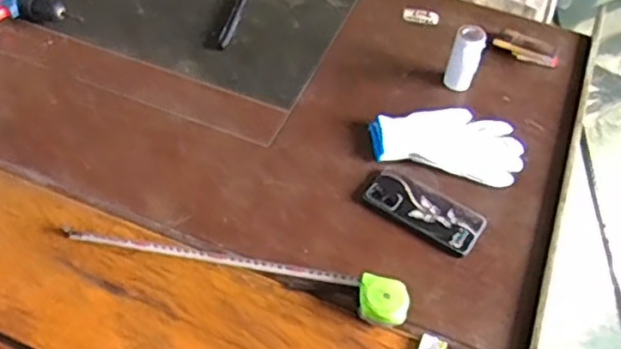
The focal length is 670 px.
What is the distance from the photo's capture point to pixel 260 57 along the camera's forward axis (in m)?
1.106

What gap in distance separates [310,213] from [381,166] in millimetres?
131

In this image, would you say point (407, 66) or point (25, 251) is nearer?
point (25, 251)

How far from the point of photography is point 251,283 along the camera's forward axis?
0.831 meters

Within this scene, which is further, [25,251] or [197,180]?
[197,180]

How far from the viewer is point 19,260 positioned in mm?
829

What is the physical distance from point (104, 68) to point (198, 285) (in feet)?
1.410

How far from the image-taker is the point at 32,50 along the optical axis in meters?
1.068

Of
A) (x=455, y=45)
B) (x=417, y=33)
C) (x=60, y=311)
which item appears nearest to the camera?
(x=60, y=311)

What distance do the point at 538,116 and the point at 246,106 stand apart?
454mm

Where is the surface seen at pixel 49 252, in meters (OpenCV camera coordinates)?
(-0.329, 0.099, 0.839)

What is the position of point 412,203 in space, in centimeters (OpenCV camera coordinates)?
(13.9, 4.0, 92.0)

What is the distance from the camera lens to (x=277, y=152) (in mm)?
968

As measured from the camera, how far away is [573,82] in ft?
3.702

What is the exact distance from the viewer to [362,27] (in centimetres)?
116.0

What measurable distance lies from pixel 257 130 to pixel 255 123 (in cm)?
1.7

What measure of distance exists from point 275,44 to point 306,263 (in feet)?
1.422

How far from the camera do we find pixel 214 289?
0.820m

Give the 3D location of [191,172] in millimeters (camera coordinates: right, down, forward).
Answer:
(-164, -2, 928)

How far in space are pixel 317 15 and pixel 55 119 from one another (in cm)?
48.2

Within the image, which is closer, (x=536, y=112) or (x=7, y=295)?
(x=7, y=295)

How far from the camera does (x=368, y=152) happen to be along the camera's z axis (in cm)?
97.0

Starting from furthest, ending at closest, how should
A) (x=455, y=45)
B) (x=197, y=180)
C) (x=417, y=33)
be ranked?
(x=417, y=33), (x=455, y=45), (x=197, y=180)
